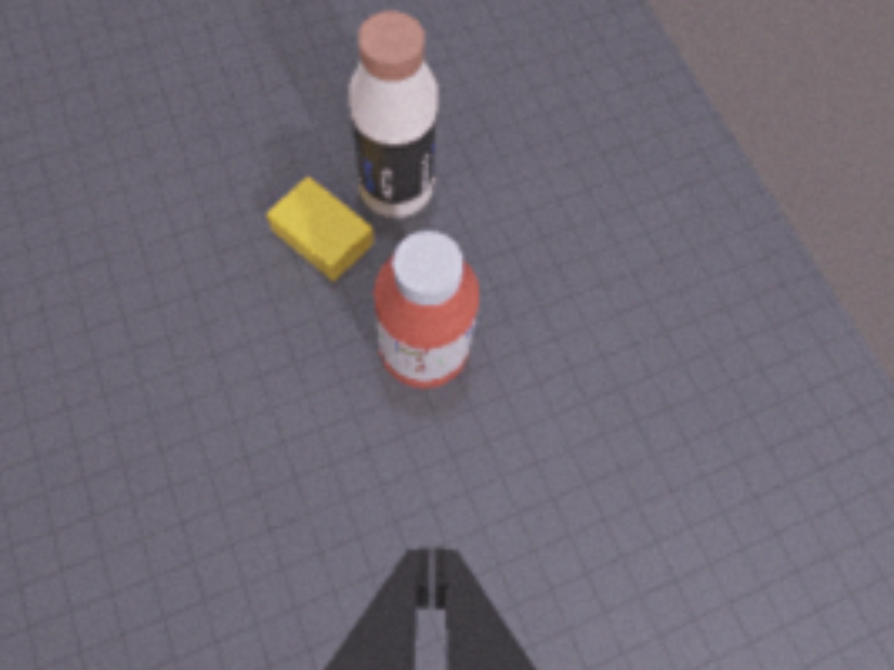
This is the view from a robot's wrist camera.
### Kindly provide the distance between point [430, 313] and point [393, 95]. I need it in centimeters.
10.8 cm

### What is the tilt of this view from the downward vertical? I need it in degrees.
21 degrees

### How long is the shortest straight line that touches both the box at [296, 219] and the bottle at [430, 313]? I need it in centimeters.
3.9 cm

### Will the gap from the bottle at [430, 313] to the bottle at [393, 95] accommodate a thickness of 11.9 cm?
no

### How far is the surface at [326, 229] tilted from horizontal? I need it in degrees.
1 degree

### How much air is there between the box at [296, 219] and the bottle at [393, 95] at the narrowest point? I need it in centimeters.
1.7 cm

